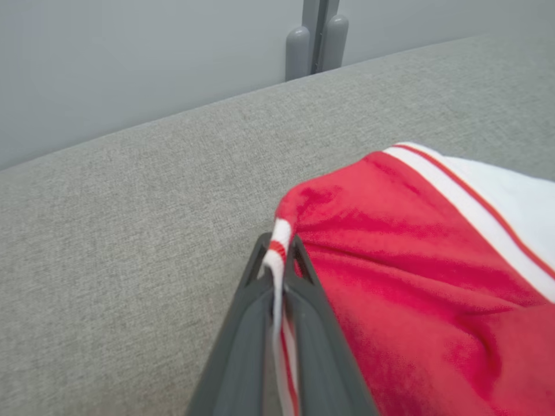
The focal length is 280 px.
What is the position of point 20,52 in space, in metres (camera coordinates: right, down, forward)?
(-0.287, -0.173, 0.306)

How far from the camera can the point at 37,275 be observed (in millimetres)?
144

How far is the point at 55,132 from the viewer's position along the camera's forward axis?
1.339ft

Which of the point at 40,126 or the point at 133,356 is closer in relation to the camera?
the point at 133,356

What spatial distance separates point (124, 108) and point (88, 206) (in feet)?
1.03

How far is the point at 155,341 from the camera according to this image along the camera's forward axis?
126 millimetres

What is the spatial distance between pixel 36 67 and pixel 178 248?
1.141 ft

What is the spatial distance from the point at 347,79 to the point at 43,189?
22.4cm

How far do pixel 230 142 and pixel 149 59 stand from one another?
27.5 centimetres

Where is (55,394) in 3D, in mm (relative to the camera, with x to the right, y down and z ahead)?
(-91, 77, 117)

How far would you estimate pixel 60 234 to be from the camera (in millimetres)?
156

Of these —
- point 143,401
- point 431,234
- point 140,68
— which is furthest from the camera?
point 140,68

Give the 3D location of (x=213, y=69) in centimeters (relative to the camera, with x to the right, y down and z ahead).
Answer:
(-9.6, -20.7, 42.0)

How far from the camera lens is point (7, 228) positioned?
16.1cm

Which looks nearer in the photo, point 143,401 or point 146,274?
point 143,401

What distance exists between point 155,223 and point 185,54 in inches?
12.60

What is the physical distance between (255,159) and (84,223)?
0.10 metres

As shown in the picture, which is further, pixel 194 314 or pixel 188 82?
pixel 188 82

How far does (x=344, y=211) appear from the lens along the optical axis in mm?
140

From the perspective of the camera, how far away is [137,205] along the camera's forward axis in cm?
16.4

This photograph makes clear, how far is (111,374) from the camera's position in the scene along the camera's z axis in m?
0.12

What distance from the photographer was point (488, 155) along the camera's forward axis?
0.570 ft

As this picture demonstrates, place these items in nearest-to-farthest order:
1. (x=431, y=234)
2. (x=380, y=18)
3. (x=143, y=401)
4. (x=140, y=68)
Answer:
1. (x=143, y=401)
2. (x=431, y=234)
3. (x=140, y=68)
4. (x=380, y=18)
